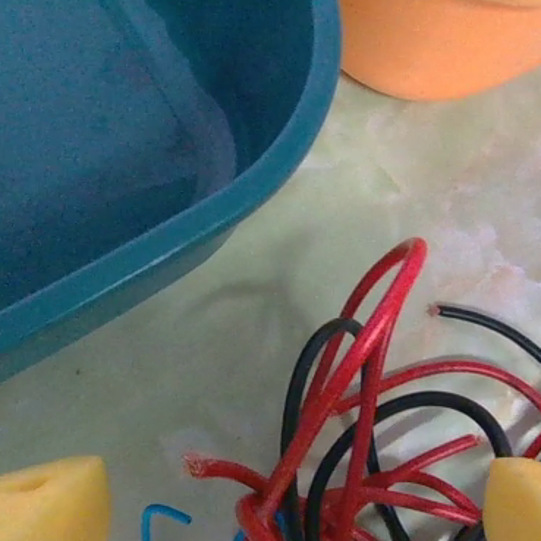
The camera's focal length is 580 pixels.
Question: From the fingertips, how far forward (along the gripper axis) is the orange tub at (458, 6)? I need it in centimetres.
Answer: 7.3 cm

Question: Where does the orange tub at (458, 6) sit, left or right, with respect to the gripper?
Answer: right

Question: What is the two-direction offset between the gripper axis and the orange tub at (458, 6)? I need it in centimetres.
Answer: right: 3.5 cm, up: 6.2 cm

